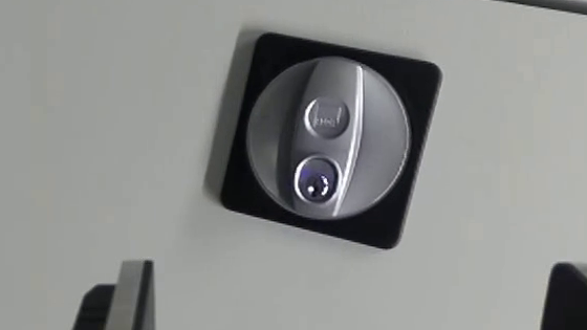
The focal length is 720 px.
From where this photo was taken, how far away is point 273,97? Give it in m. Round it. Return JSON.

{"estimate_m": 0.34}

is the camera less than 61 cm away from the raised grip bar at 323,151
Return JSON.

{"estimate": true}

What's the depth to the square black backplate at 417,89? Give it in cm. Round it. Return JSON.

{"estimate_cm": 33}

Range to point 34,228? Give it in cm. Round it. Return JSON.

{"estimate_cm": 36}

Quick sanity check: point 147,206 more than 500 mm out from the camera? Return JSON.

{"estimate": false}

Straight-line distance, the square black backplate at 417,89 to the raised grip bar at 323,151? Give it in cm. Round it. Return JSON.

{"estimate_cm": 5}

